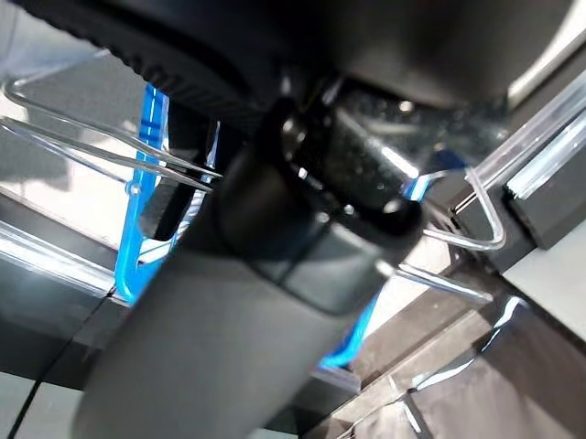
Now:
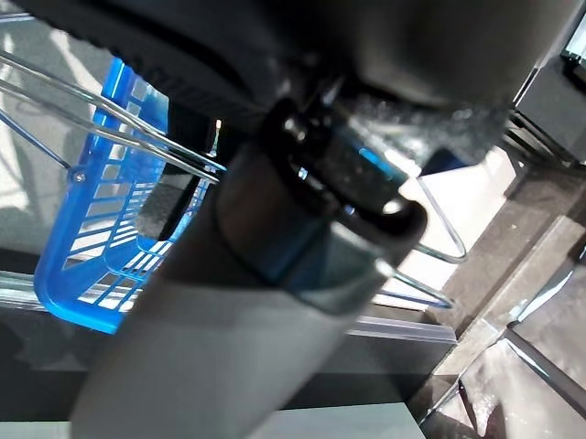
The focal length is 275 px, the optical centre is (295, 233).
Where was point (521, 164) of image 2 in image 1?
[457, 256]
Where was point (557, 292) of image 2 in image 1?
[456, 373]
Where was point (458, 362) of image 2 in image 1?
[356, 411]
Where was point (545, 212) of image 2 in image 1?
[462, 303]
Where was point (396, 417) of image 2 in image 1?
out of view
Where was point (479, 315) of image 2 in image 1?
[385, 374]
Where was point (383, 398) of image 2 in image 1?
[279, 426]
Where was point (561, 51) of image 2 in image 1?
[504, 183]
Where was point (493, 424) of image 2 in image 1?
out of view
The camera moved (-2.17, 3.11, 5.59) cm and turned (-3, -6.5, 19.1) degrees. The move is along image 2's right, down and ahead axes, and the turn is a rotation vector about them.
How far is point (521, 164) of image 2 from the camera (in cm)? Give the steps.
Match in image 1: (457, 256)
Lens distortion: small
With the camera's turn undone = (457, 256) rotated by (3, 6.5, -19.1) degrees = (498, 179)
Parallax in x = 498 - 521 = -23 px
Pixels from centre = 498 - 295 = 203 px
Depth = (focal length * move right - pixels from centre * move ahead) / parallax = (275 * (-2.17) - 203 * 5.59) / (-23) = (-596.75 - 1134.77) / (-23) = -1731.52 / (-23) = 75.3 cm
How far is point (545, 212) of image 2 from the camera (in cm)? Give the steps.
Match in image 1: (462, 303)
Lens distortion: small
With the camera's turn undone = (462, 303) rotated by (3, 6.5, -19.1) degrees = (519, 225)
Parallax in x = 519 - 545 = -26 px
Pixels from centre = 519 - 295 = 224 px
Depth = (focal length * move right - pixels from centre * move ahead) / parallax = (275 * (-2.17) - 224 * 5.59) / (-26) = (-596.75 - 1252.16) / (-26) = -1848.91 / (-26) = 71.1 cm
